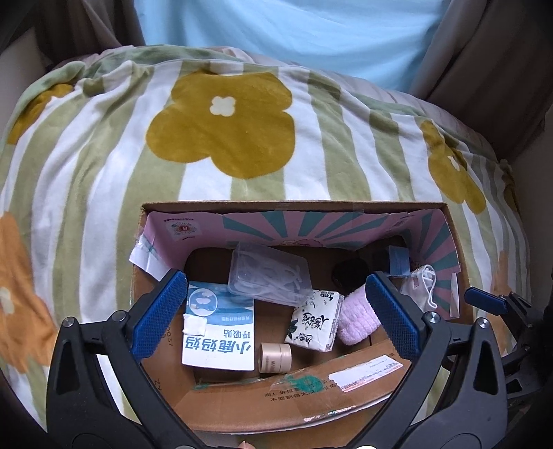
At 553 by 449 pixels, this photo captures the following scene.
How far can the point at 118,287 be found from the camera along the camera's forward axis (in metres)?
0.192

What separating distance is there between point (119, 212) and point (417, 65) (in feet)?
3.627

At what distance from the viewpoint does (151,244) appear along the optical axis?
158 millimetres

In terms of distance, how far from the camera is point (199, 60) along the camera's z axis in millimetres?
365

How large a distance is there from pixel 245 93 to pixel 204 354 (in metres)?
0.408

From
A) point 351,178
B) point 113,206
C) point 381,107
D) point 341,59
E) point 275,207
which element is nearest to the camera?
point 275,207

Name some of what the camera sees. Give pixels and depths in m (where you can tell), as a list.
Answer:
- striped blanket (221, 131): 0.309 m
- tissue pack (316, 319): 0.196 m
- folded pink towel (355, 319): 0.200 m
- beige tape roll (274, 357): 0.182 m
- clear plastic case (269, 276)
- light blue cloth (293, 31)

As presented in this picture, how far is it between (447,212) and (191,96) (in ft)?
1.474

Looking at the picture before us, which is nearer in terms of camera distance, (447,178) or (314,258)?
(314,258)

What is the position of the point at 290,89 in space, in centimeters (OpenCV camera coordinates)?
(3.8, -26.0, 37.5)

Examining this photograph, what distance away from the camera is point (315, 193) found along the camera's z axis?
0.293 m

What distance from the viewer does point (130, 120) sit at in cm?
28.3

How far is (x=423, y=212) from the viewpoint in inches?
7.99

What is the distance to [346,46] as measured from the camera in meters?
0.554

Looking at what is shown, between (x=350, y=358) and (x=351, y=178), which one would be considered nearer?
(x=350, y=358)

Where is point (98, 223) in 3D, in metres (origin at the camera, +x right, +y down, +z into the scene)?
(-0.231, 0.008, 0.211)

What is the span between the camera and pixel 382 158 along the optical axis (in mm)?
356

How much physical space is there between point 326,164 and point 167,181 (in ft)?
0.767
